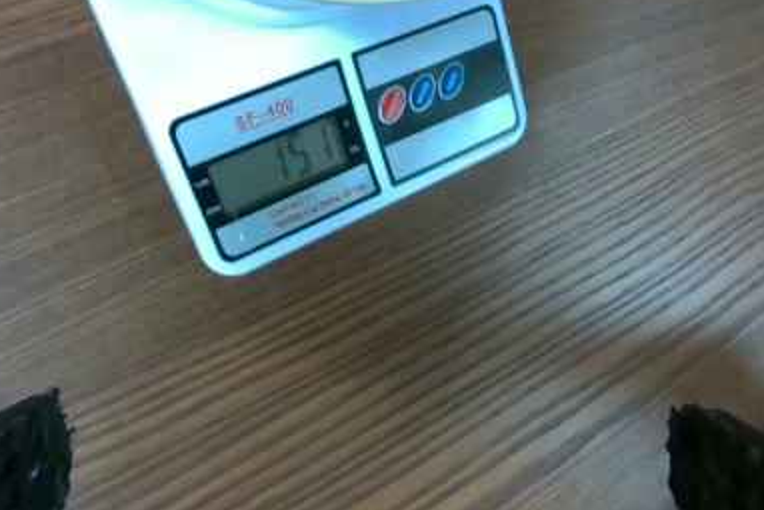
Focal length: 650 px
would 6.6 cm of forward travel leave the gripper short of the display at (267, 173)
Yes.

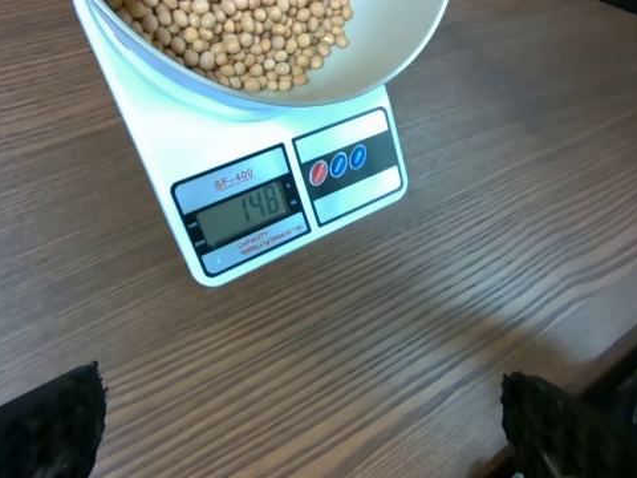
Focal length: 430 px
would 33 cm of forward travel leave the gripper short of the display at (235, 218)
No.

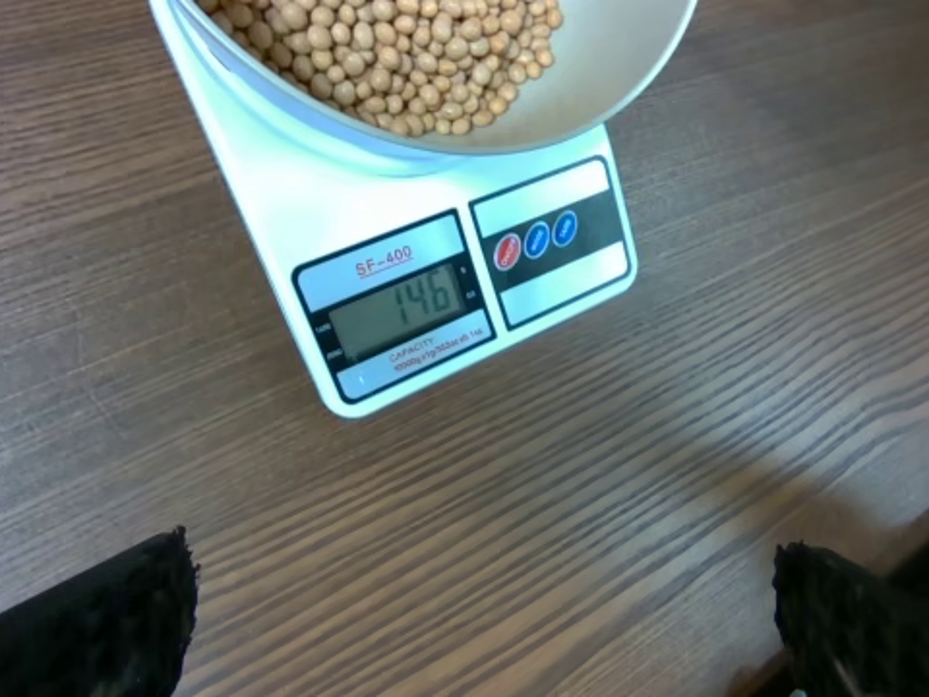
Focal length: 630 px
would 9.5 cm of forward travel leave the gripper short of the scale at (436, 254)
Yes.

